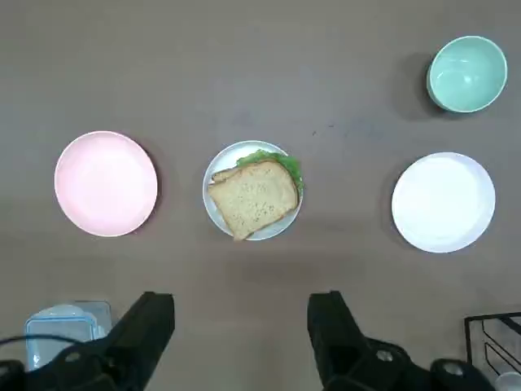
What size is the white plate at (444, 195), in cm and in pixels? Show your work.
True span ≈ 18.6 cm
Edges: (391, 202), (494, 202)
Span in pixels = 494 - 391 = 103 px
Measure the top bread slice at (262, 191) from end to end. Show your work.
True span ≈ 13.6 cm
Edges: (221, 214), (290, 176)
Span in pixels = sqrt((290 - 221)^2 + (214 - 176)^2) = 79 px
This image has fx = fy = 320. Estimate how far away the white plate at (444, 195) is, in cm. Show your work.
Distance = focal length * true span / span in pixels = 320 * 18.6 / 103 = 57.8 cm
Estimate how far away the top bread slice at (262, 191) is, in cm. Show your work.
Distance = focal length * true span / span in pixels = 320 * 13.6 / 79 = 55.1 cm
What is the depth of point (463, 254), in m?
0.597
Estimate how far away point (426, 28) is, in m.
0.552
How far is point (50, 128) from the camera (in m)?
0.607
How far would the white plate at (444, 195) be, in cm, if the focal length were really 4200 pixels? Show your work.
Distance = focal length * true span / span in pixels = 4200 * 18.6 / 103 = 758.4 cm
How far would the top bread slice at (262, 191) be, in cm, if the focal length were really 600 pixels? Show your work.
Distance = focal length * true span / span in pixels = 600 * 13.6 / 79 = 103.3 cm
